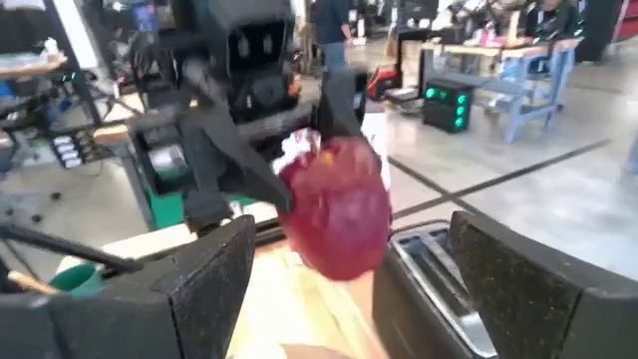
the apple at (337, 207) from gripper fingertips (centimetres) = 6.1
